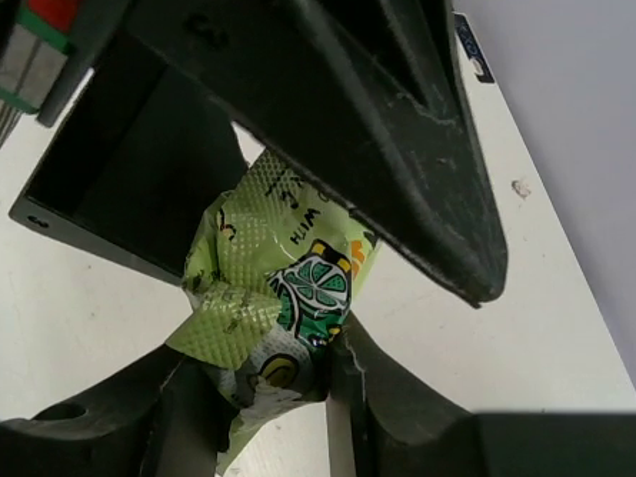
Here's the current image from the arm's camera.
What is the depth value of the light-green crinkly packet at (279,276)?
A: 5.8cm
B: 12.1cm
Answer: B
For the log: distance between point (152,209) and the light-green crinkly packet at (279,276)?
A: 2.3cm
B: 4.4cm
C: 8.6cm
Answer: B
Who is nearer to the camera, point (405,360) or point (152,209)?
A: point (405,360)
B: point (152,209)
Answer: B
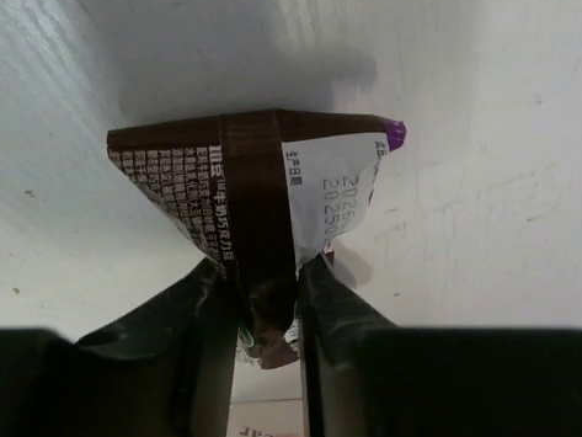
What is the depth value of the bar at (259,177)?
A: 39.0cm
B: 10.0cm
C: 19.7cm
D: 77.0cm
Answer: B
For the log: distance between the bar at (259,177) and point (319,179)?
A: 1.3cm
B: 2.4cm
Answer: A
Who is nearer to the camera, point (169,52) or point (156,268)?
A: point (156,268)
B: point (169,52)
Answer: B
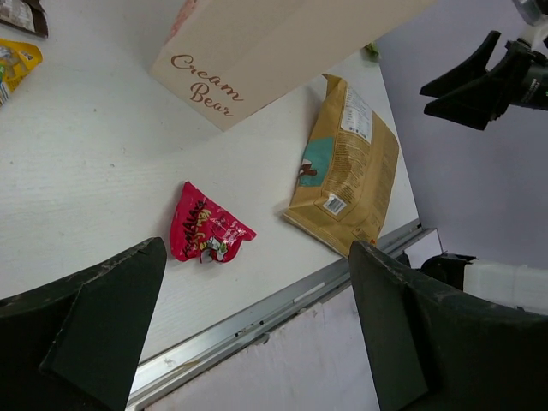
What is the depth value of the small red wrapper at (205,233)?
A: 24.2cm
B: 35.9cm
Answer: B
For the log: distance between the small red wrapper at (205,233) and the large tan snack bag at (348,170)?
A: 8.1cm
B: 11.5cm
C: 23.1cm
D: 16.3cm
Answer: C
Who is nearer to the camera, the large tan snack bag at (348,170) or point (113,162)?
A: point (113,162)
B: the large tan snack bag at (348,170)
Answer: A
